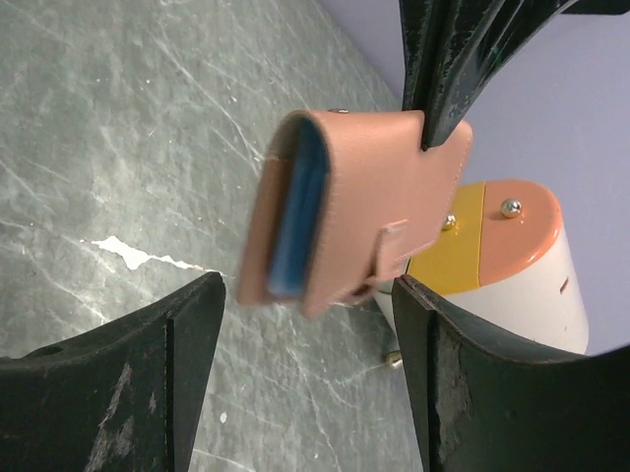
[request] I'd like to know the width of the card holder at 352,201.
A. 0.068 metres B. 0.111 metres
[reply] A.
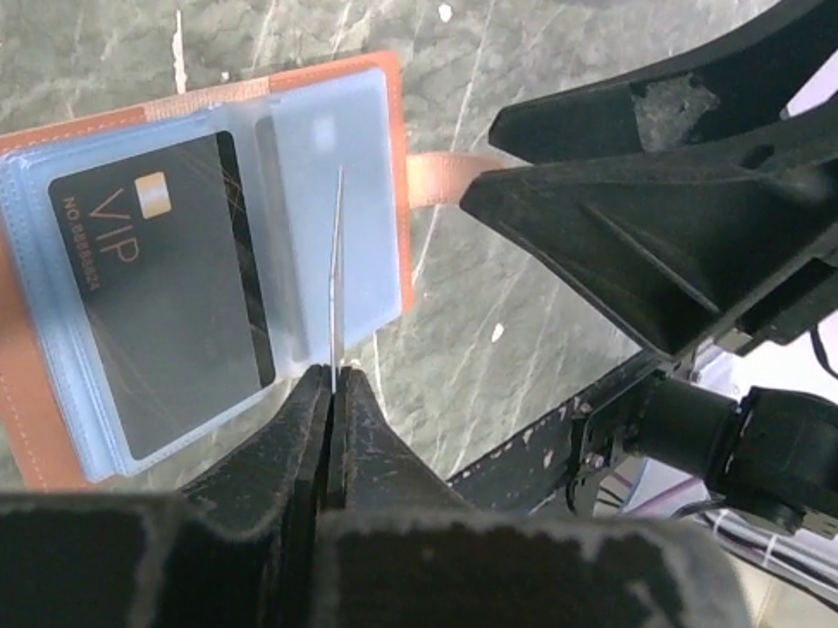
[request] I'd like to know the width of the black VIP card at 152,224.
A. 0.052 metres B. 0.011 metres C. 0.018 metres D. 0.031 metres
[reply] A.
